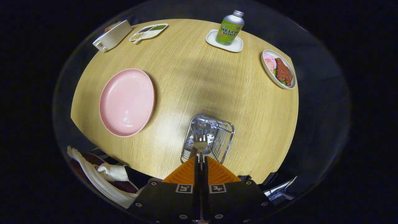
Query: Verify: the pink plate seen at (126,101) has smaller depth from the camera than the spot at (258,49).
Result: Yes.
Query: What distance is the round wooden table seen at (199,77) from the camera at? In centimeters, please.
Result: About 25.2cm.
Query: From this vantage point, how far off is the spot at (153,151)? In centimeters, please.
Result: About 23.4cm.
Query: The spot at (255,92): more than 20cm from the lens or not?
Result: Yes.
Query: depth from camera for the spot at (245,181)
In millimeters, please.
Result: About 65mm.
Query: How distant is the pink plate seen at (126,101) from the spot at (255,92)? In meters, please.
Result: About 0.371m.
